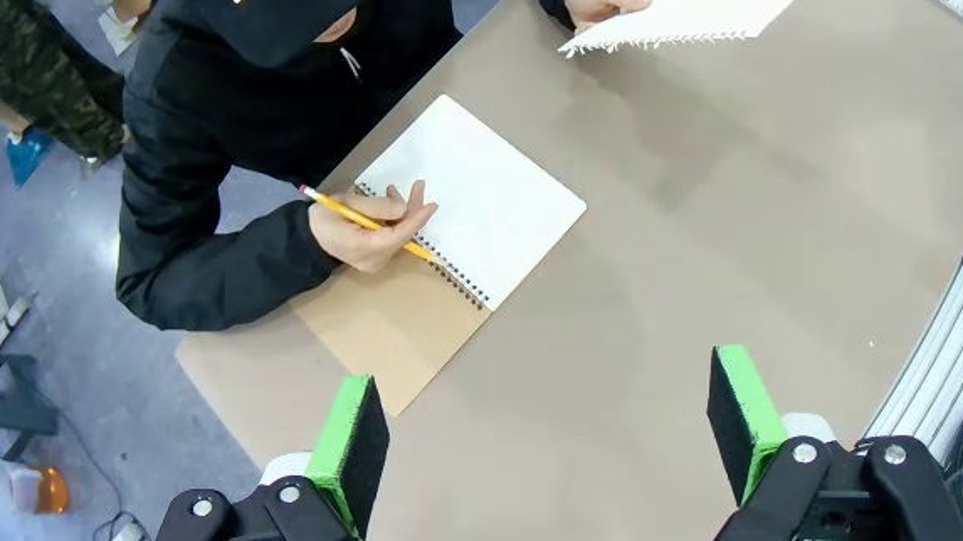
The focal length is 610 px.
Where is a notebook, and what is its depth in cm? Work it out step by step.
Pixel: (395, 325)
Opposite edges: (330, 348), (515, 149)
Size in pixels = √((515 − 330)² + (348 − 149)²) = 272 px
True size ≈ 27.8 cm
Depth = focal length × true size ÷ size in pixels = 610 × 27.8 ÷ 272 = 62.3 cm
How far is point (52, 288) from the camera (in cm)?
170.2
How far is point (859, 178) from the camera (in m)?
0.55
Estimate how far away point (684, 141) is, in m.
0.60
